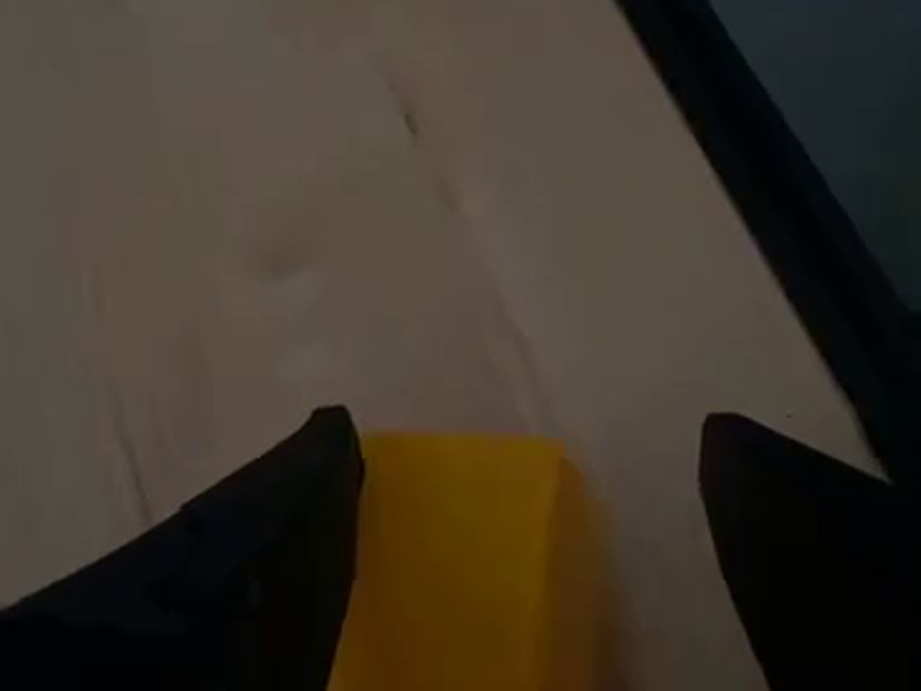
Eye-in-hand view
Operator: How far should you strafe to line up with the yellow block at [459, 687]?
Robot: left 0.011 m
